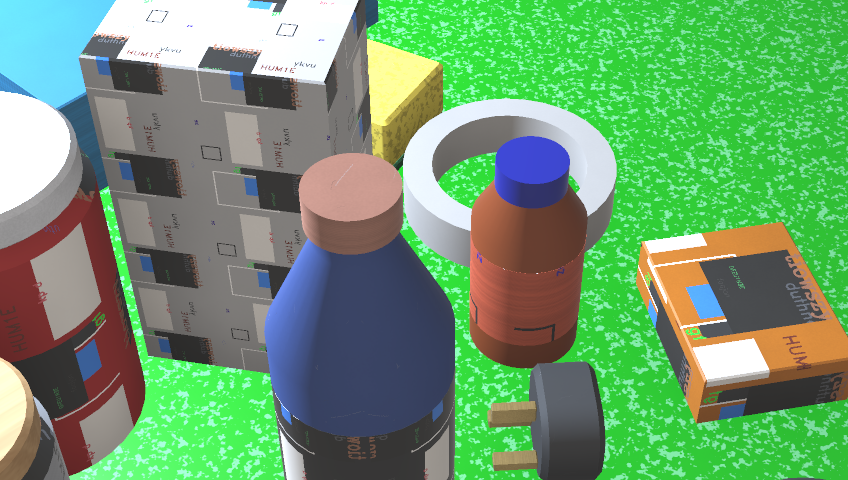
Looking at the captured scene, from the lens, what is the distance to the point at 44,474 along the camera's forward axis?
0.44m

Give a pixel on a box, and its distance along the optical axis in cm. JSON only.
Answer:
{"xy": [220, 153], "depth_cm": 49.6}

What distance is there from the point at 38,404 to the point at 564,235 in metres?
0.21

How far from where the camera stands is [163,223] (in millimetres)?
528

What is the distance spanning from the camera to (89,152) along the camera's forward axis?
2.139ft

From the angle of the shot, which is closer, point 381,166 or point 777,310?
point 381,166

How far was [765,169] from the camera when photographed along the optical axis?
2.222ft

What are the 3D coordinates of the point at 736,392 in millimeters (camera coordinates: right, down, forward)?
(130, 63, 547)

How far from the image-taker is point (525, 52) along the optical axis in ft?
2.47

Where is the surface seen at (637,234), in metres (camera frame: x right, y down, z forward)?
(0.104, -0.003, 0.643)

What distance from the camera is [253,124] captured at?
0.48 m

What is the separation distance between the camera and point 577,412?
513mm

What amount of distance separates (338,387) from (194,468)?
0.555 feet

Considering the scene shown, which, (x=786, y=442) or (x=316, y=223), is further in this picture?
(x=786, y=442)

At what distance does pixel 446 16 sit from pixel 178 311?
0.30 metres

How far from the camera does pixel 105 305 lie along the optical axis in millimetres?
505

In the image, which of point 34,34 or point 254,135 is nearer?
point 254,135

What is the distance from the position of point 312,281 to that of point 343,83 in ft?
0.40
